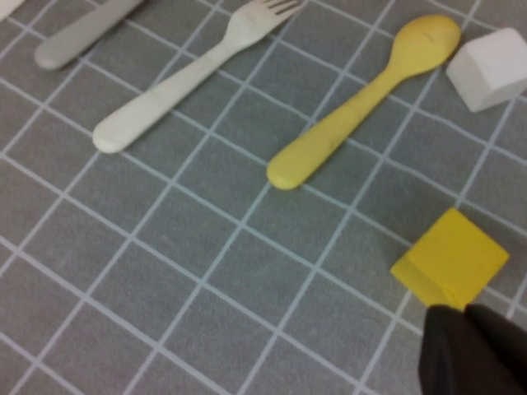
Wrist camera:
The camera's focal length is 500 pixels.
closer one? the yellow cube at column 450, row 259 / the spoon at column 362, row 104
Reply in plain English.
That would be the yellow cube.
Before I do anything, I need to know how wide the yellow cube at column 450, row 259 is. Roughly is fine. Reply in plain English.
Just about 5 centimeters.
